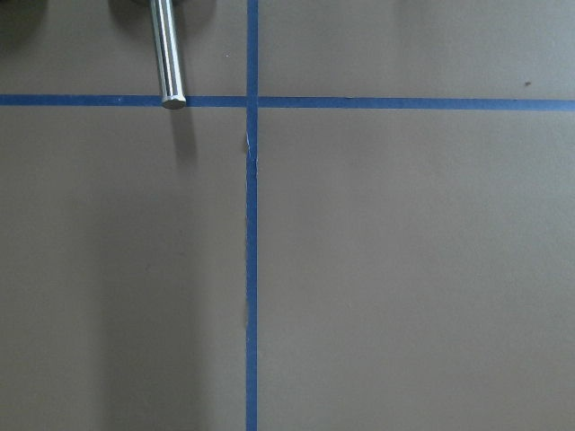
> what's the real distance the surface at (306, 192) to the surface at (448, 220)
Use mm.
132 millimeters or so.
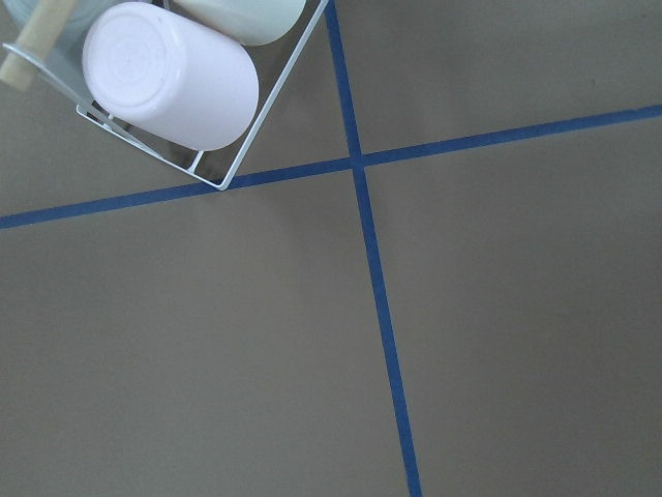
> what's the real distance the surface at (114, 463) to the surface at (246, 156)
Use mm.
271 millimeters or so.
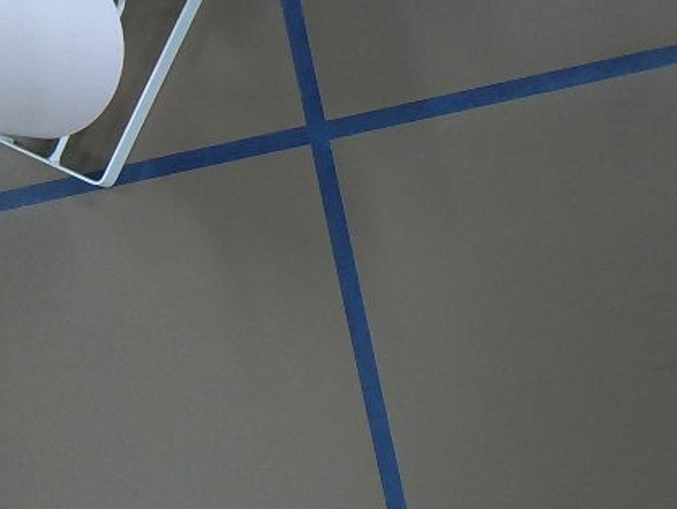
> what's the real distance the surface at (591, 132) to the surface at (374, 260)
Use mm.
128 millimeters or so.
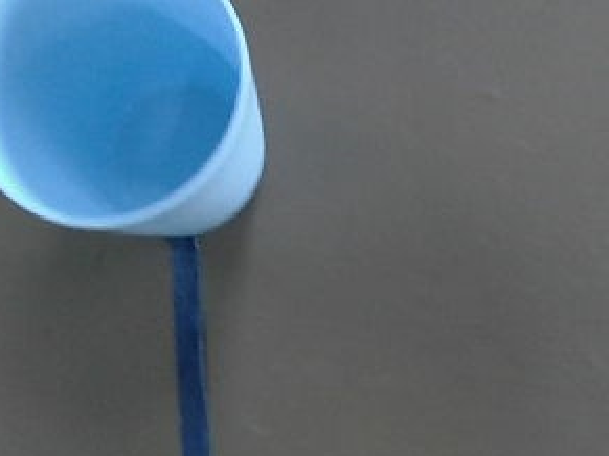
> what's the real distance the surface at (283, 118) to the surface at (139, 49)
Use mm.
54 millimeters or so.
